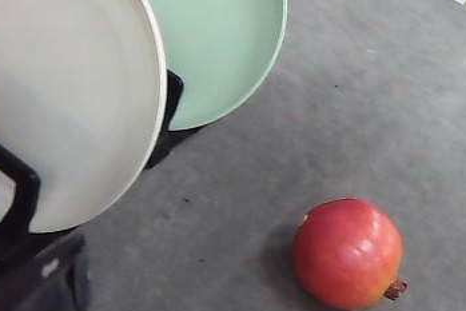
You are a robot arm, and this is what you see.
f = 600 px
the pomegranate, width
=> approx. 82 mm
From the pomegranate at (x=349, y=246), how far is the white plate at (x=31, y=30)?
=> approx. 268 mm
